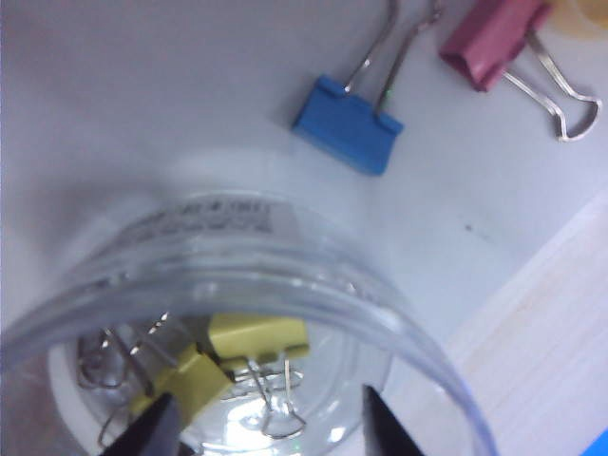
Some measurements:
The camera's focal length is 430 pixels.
> On the image's horizontal axis, does the pink binder clip at (497, 28) fall left or right of the blue clip at (338, 121)?
right
> Should the pink binder clip at (497, 28) go down or up in the frame in order to reach the blue clip at (338, 121)?
down
